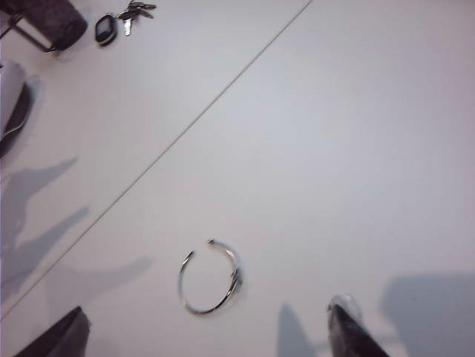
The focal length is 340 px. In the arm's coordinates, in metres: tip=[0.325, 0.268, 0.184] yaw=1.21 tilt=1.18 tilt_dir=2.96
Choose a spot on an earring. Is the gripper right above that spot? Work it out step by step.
Earring: pixel (211, 277)
Spot straight below the gripper: below the picture
Gap right in the picture ≈ -0.078 m
Gap up in the picture ≈ 0.059 m
Picture right, in the arm's axes = (cos(yaw), sin(yaw)) = (cos(1.21), sin(1.21)) = (0.353, 0.936)
Picture up, in the arm's axes = (-sin(yaw), cos(yaw)) = (-0.936, 0.353)
Move = gap right · picture right + gap up · picture up = -0.078 · (0.353, 0.936) + 0.059 · (-0.936, 0.353) = (-0.083, -0.052) m
Target = tip + move = (0.325, 0.268) + (-0.083, -0.052) = (0.242, 0.216) m
Distance to move = √((-0.083)² + (-0.052)²) = 0.098 m
Lined up (within 0.02 m)? 0.098 ≥ 0.02, so no
